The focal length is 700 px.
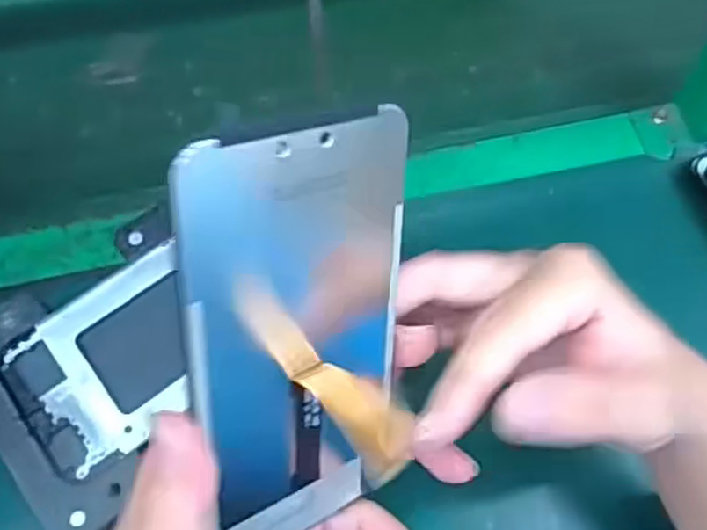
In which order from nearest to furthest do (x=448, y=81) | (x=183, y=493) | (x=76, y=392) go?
1. (x=183, y=493)
2. (x=76, y=392)
3. (x=448, y=81)

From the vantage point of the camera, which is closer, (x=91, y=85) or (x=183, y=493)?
(x=183, y=493)

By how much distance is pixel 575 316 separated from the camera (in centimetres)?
24.4

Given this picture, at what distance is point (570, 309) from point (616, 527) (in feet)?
0.658

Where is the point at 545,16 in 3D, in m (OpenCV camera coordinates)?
(0.162, -0.210, 0.573)

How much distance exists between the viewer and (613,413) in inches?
8.85

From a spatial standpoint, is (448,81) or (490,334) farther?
(448,81)

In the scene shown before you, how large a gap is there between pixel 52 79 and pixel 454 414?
17.26 inches

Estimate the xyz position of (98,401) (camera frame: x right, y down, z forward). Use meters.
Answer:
(-0.110, 0.058, 0.318)

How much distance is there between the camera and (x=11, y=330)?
32.7 centimetres

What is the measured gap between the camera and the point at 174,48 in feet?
1.732

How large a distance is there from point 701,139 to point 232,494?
15.37 inches

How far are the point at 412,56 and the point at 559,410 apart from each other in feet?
1.260

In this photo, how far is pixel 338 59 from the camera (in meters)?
0.518

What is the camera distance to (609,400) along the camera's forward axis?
8.77 inches

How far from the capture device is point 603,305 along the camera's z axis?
9.76 inches

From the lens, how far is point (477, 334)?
0.234 m

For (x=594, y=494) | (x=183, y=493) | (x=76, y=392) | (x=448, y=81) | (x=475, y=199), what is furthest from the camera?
(x=448, y=81)

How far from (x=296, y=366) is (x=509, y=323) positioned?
71mm

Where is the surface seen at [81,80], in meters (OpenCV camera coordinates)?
(-0.201, -0.138, 0.531)

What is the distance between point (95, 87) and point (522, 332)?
41.7 centimetres

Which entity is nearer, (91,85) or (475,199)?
(475,199)

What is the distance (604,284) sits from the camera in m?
0.249
